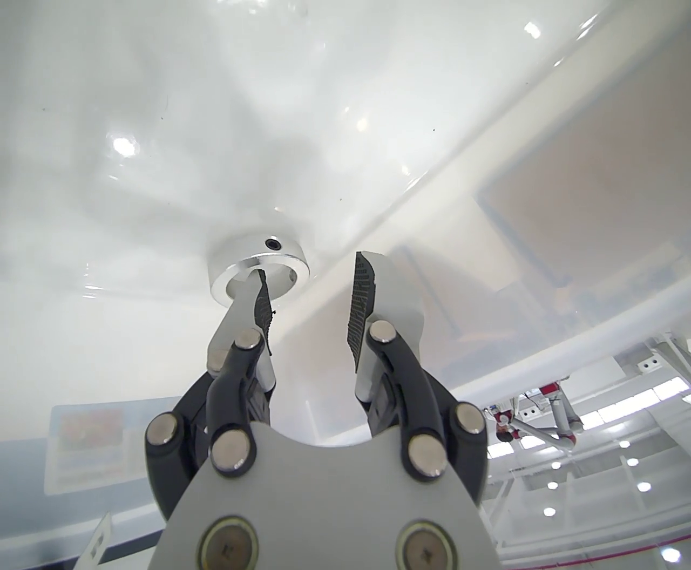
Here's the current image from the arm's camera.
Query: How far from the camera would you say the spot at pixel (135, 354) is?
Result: About 182 mm.
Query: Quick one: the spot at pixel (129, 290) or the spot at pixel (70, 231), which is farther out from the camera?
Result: The spot at pixel (129, 290).
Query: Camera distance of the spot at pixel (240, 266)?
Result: About 120 mm.
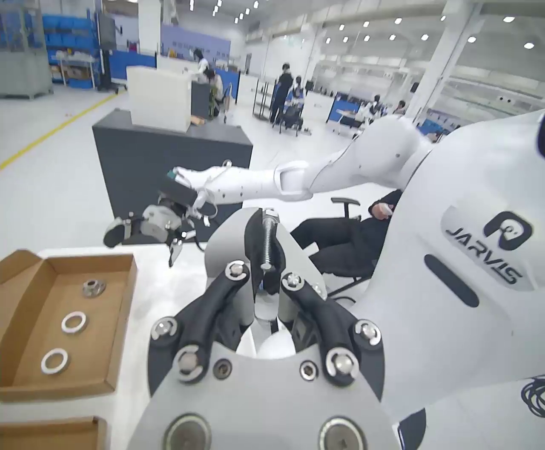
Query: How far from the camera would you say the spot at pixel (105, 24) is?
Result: About 4529 mm.
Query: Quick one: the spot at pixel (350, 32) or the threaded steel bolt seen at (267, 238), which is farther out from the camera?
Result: The spot at pixel (350, 32).
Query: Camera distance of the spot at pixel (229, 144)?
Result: About 1045 mm.
